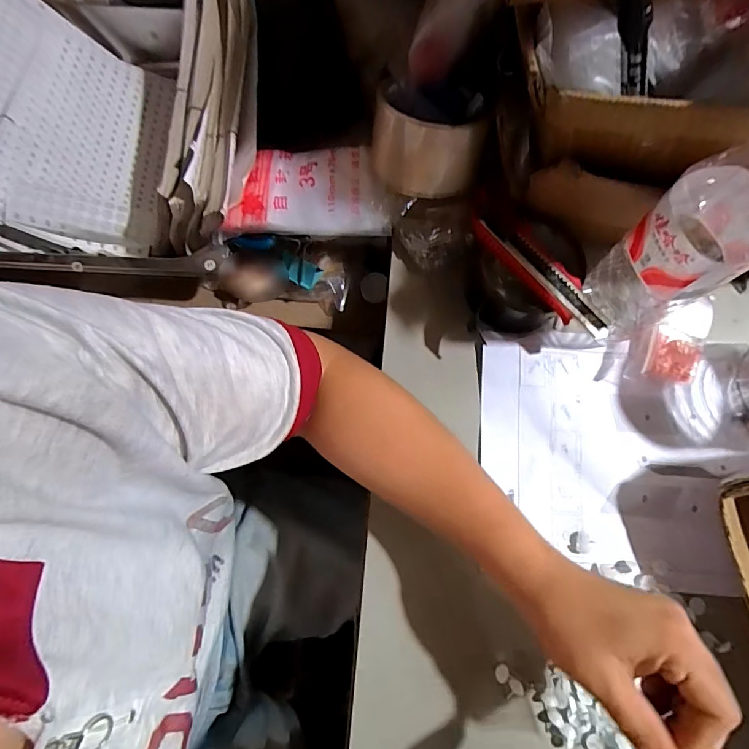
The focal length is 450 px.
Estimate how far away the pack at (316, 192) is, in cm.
39.1
